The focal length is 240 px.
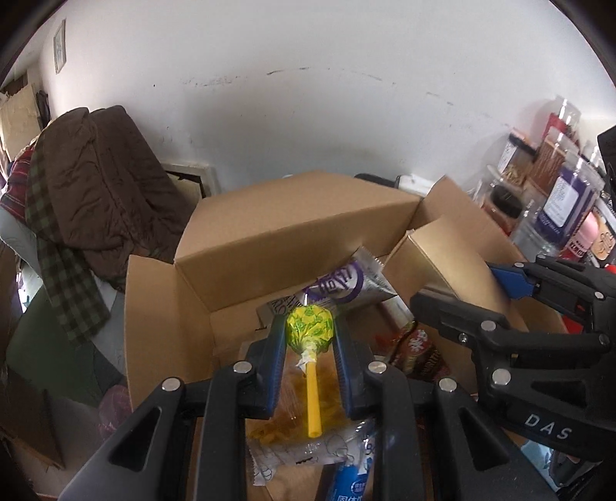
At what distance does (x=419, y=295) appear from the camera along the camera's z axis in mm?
105

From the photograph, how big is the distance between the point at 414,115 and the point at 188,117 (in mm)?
579

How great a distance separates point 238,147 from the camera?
54.4cm

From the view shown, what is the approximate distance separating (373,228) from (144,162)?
609mm

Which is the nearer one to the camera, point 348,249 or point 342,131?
point 348,249

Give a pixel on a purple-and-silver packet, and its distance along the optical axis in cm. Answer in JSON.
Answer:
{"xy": [347, 285], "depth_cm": 19.7}

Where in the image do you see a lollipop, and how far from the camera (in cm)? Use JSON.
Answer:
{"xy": [308, 328], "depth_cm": 10.3}

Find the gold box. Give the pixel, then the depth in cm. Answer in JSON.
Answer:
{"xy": [443, 262], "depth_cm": 9.8}

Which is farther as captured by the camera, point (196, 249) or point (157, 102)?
point (157, 102)

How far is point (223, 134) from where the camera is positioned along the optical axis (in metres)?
0.527

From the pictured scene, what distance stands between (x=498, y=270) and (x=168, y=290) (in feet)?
0.676

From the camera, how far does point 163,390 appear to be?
0.059 m

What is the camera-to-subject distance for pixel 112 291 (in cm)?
45.6

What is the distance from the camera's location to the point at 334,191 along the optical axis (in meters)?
0.256

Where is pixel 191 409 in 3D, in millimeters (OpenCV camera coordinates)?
(-39, 50, 61)

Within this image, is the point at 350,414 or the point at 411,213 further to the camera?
the point at 411,213

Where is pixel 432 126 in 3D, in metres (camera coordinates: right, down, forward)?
(0.225, -0.242, 0.331)

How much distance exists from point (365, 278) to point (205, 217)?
0.179 metres

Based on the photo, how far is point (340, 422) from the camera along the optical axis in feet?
0.363

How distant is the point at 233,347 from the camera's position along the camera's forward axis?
0.203 metres

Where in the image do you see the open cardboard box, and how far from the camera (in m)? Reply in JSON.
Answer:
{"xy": [277, 235], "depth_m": 0.180}
